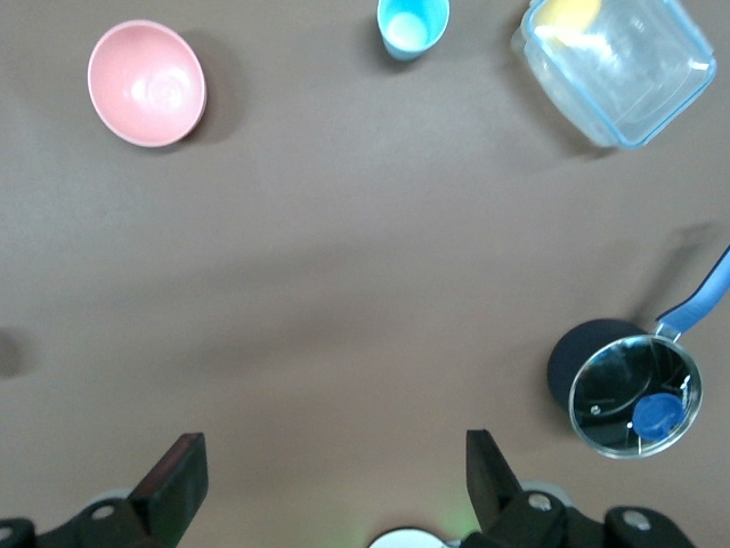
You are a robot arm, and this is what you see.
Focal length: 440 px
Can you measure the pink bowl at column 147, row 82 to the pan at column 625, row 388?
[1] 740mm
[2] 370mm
[1]
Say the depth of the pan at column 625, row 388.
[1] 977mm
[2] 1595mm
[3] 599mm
[3]
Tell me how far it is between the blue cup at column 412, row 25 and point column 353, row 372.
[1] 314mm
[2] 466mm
[2]
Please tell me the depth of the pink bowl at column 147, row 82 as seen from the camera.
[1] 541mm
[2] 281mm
[1]
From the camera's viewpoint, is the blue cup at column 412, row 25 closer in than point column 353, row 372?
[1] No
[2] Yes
[2]
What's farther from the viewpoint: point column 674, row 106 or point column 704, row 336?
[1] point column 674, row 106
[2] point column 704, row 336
[2]
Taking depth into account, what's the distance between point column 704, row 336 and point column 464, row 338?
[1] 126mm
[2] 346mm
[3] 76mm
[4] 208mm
[2]
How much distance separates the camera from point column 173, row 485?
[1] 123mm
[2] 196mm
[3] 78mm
[1]
